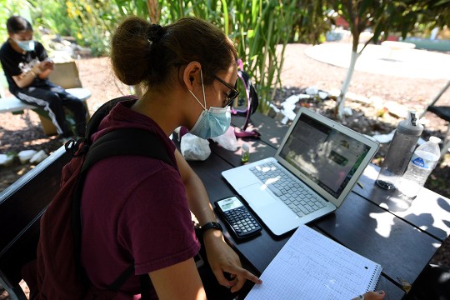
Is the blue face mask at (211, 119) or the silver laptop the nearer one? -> blue face mask
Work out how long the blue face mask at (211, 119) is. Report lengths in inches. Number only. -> 6.3
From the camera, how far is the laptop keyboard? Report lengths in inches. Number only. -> 32.7
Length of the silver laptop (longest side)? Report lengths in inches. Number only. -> 13.3
